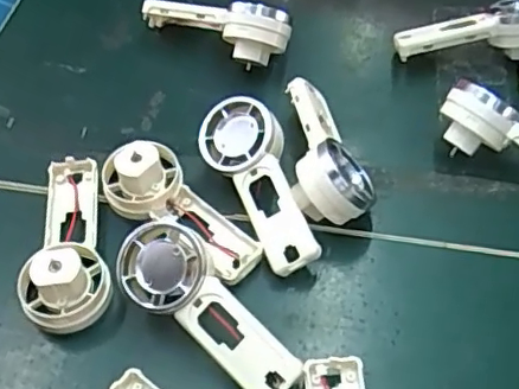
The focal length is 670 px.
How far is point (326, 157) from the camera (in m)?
0.326
